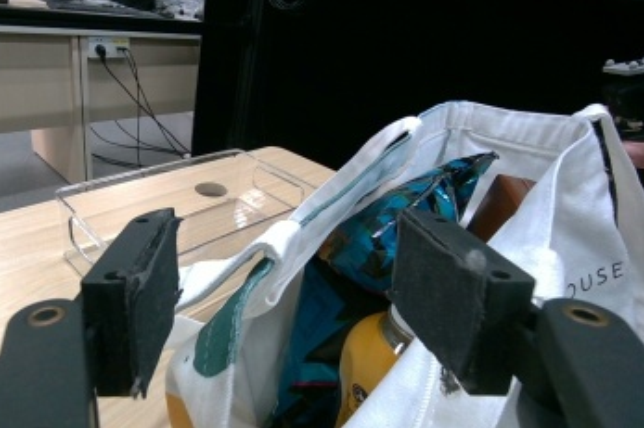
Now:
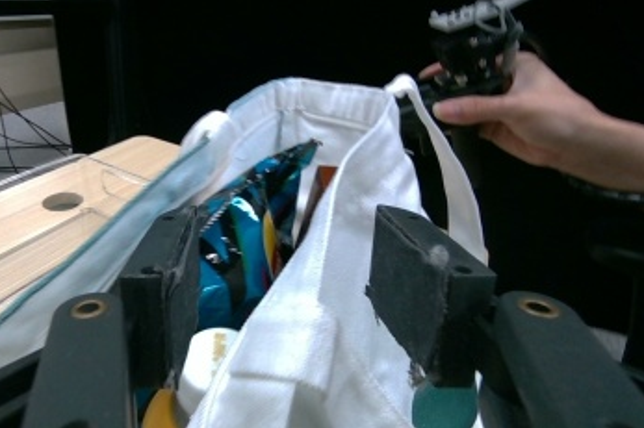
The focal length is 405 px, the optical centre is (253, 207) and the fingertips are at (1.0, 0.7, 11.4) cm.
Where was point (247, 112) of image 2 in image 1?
[427, 123]
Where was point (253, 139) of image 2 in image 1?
[423, 150]
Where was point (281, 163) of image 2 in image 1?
[465, 167]
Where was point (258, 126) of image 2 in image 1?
[429, 139]
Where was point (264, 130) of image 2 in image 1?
[431, 144]
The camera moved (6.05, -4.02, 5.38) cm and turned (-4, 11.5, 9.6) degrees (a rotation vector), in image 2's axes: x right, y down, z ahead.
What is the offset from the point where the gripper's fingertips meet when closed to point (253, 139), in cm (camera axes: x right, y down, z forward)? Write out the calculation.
Match in image 1: (423, 150)
Lens distortion: small
With the camera's turn undone = (423, 150) rotated by (4, -11.5, -9.6) degrees = (322, 105)
Parallax in x = 322 - 253 = 69 px
Pixels from centre = 322 - 253 = 69 px
Depth = (focal length * move right - pixels from centre * move ahead) / parallax = (405 * 6.05 - 69 * 5.38) / 69 = (2450.25 - 371.22) / 69 = 2079.03 / 69 = 30.1 cm
Right of the camera = (x - centre x) * depth / focal length = (253 - 253) * 30.1 / 405 = 0.0 cm
Down from the camera = (y - centre y) * depth / focal length = (139 - 207) * 30.1 / 405 = -5.1 cm
From the fingertips = (right, down, depth) - fingertips = (0.0, -5.1, 30.1) - (1.0, 0.7, 11.4) = (-1.0, -5.8, 18.7) cm
Is that point where the fingertips would close? no
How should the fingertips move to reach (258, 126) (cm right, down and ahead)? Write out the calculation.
Match in image 1: (429, 139)
Lens distortion: small
With the camera's turn undone = (429, 139) rotated by (4, -11.5, -9.6) degrees = (326, 94)
Parallax in x = 326 - 258 = 68 px
Pixels from centre = 326 - 253 = 73 px
Depth = (focal length * move right - pixels from centre * move ahead) / parallax = (405 * 6.05 - 73 * 5.38) / 68 = (2450.25 - 392.74) / 68 = 2057.51 / 68 = 30.3 cm
Right of the camera = (x - centre x) * depth / focal length = (258 - 253) * 30.3 / 405 = 0.4 cm
Down from the camera = (y - centre y) * depth / focal length = (126 - 207) * 30.3 / 405 = -6.1 cm
From the fingertips = (right, down, depth) - fingertips = (0.4, -6.1, 30.3) - (1.0, 0.7, 11.4) = (-0.6, -6.8, 18.9) cm
Is that point where the fingertips would close? no
